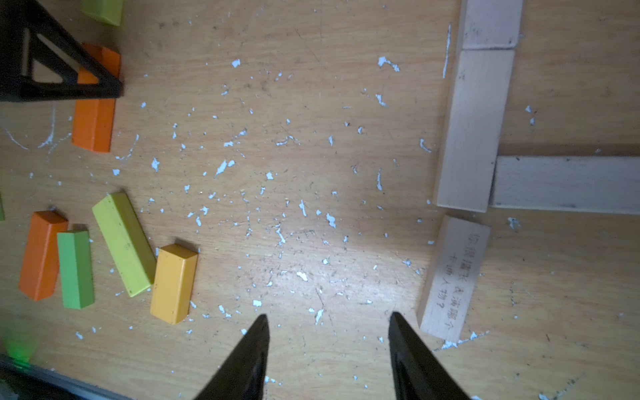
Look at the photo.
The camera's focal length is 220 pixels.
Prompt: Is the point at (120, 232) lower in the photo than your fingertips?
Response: No.

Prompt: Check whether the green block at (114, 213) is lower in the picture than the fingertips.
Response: No.

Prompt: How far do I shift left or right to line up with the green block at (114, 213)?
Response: My estimate is 0.194 metres to the left.

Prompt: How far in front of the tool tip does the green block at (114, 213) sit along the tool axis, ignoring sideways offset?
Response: I'd say 0.116 metres.

